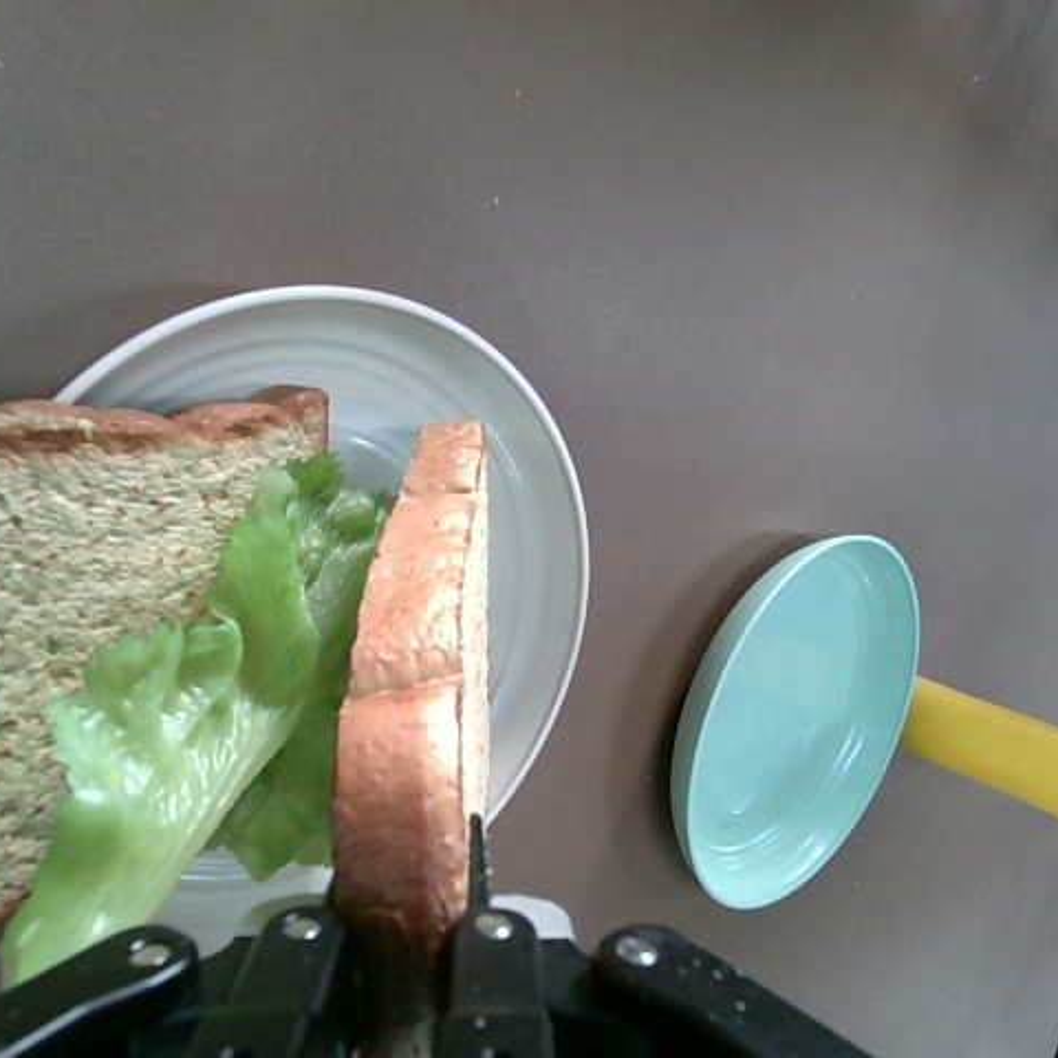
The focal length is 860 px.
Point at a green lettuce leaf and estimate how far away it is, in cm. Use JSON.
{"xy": [181, 715], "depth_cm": 17.1}
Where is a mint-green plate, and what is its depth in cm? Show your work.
Pixel: (803, 684)
Edge pixels: (707, 890), (881, 541)
Span in the image = √((881 − 707)² + (890 − 541)²) = 390 px
Physical span ≈ 19.5 cm
Depth = focal length × physical span ÷ span in the image = 860 × 19.5 ÷ 390 = 43.0 cm
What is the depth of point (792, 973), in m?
0.547
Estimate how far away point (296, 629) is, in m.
0.195
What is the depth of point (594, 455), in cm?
32.8
